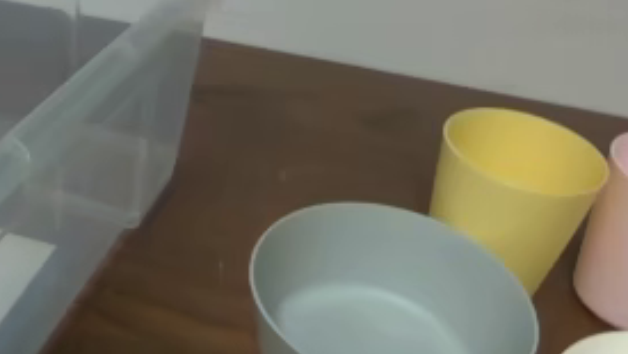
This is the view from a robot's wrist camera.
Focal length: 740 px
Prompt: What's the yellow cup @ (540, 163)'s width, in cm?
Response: around 7.0 centimetres

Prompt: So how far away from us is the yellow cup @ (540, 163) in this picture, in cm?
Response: around 37.4 centimetres

